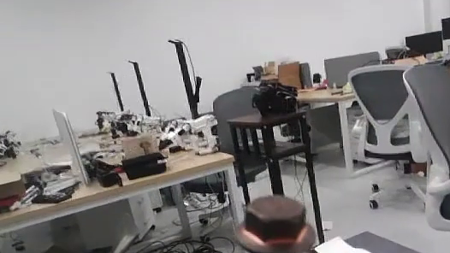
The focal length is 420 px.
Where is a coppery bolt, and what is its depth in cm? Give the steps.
Pixel: (276, 217)
Edge pixels: (245, 218), (304, 218)
Size in pixels = 304 - 245 = 59 px
Real size ≈ 1.4 cm
Depth = focal length * real size / size in pixels = 420 * 1.4 / 59 = 10.0 cm
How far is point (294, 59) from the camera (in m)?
5.402
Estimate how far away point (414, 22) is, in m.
6.080
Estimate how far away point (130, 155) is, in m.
1.947
